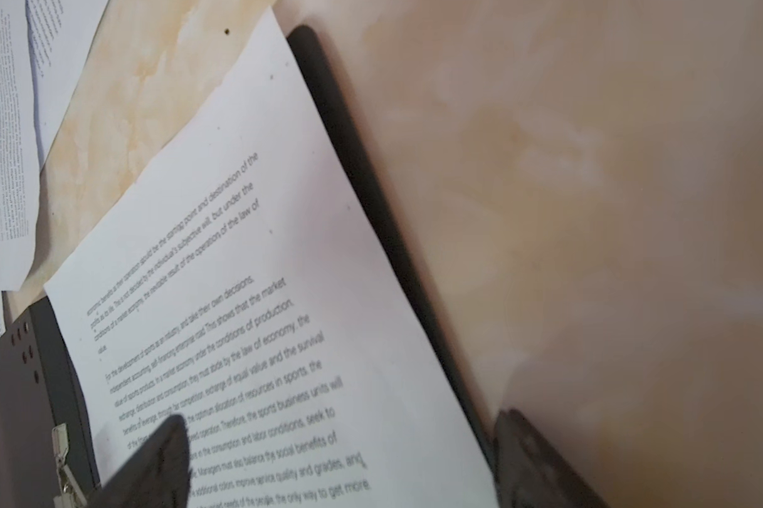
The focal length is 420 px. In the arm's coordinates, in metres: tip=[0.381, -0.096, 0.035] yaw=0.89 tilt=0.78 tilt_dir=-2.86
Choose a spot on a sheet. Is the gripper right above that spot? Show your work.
Sheet: pixel (231, 307)
Where the gripper would land: (387, 396)
Offset right in the picture ≈ -0.063 m
Offset up in the picture ≈ 0.012 m
Picture right, in the arm's axes = (cos(yaw), sin(yaw)) = (cos(0.89), sin(0.89)) = (0.629, 0.777)
Picture up, in the arm's axes = (-sin(yaw), cos(yaw)) = (-0.777, 0.629)
Move = offset right * picture right + offset up * picture up = -0.063 * (0.629, 0.777) + 0.012 * (-0.777, 0.629) = (-0.049, -0.041) m
New position = tip + move = (0.381, -0.096) + (-0.049, -0.041) = (0.332, -0.137) m
Length of the move = sqrt((-0.049)^2 + (-0.041)^2) = 0.064 m
Lined up (within 0.02 m)? 0.064 >= 0.02, so no
